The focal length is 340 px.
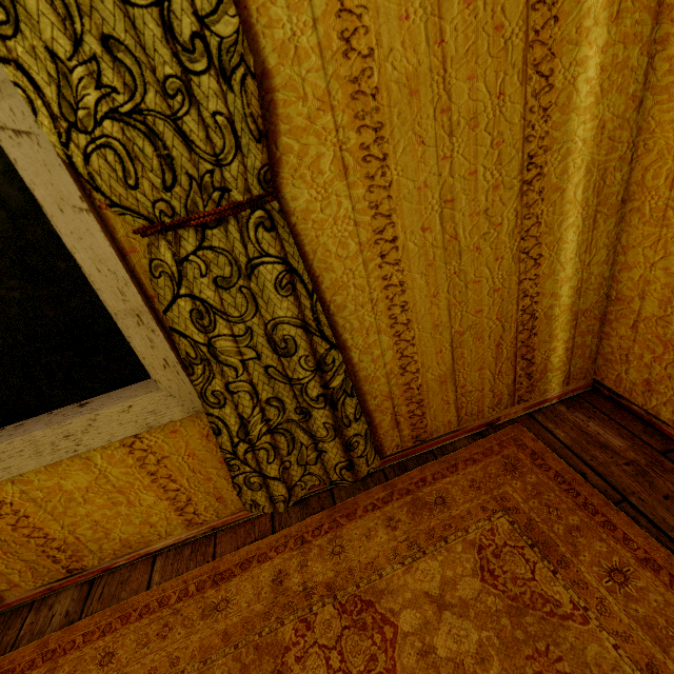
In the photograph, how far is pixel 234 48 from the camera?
2.12 feet

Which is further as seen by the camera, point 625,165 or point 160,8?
point 625,165

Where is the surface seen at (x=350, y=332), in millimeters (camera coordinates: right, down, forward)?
(43, -16, 1108)

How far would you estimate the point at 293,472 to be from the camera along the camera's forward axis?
3.89 feet

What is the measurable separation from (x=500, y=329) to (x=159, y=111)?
120cm

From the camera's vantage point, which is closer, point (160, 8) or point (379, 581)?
point (160, 8)

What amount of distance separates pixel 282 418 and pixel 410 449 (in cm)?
64

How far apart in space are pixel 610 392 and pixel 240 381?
60.3 inches

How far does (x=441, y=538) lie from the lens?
1.14 m

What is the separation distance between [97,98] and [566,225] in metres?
1.30

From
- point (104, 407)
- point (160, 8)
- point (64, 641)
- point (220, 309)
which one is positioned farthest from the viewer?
point (64, 641)

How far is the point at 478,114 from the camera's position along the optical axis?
35.5 inches

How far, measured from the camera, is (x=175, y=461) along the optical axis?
1.17 metres

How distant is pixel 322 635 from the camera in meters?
0.99

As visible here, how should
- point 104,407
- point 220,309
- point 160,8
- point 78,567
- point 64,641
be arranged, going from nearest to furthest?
1. point 160,8
2. point 220,309
3. point 104,407
4. point 64,641
5. point 78,567

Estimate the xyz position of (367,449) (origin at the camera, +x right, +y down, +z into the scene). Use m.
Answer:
(0.11, 0.41, 1.22)

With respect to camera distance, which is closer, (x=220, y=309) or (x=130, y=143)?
(x=130, y=143)

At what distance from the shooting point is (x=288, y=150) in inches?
32.9

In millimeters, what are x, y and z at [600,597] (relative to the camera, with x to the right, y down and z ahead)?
(717, 708, 916)

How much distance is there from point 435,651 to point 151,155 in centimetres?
138

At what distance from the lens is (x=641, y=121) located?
3.33ft

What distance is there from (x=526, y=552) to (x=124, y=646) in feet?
4.31

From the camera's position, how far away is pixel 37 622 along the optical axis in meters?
1.23
